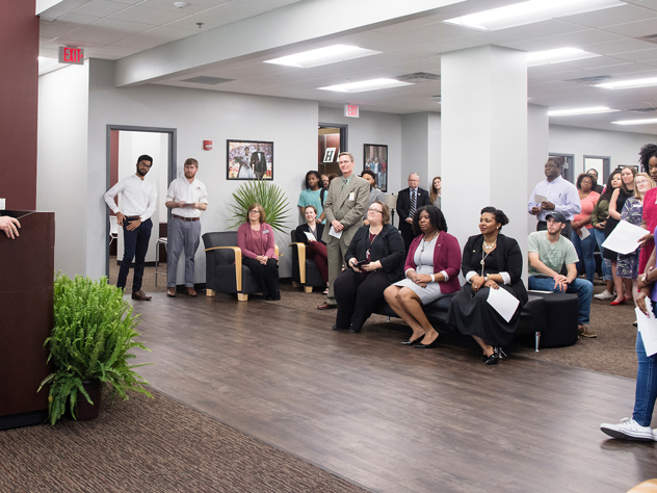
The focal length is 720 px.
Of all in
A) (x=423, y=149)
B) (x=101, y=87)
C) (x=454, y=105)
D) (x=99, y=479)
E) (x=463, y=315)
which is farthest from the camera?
(x=423, y=149)

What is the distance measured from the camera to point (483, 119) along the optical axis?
274 inches

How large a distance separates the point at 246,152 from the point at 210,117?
2.52ft

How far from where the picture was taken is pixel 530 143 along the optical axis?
11781mm

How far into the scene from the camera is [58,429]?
3.91 metres

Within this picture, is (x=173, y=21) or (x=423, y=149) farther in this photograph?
(x=423, y=149)

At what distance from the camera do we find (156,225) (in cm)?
1371

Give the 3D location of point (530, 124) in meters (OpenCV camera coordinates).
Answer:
(3.32, -2.01, 12.09)

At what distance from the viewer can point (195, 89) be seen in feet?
33.9

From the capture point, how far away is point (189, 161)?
31.0ft

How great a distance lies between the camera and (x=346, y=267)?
313 inches

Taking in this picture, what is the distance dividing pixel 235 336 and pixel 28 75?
10.2ft

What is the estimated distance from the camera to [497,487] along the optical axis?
328 cm

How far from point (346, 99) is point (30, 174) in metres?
6.13

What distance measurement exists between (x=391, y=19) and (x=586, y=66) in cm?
378

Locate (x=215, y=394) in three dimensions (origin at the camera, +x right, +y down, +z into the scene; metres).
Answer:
(-0.74, 0.98, 4.73)

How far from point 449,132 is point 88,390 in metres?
4.56

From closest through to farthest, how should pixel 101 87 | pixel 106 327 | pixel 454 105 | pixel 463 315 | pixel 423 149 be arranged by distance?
pixel 106 327
pixel 463 315
pixel 454 105
pixel 101 87
pixel 423 149

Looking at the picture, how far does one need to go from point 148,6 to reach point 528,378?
4711 mm

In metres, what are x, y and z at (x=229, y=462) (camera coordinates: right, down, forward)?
(-0.48, 1.05, 3.50)

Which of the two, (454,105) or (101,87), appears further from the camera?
(101,87)

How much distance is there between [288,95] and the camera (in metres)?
11.1

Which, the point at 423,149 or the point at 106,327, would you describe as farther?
the point at 423,149
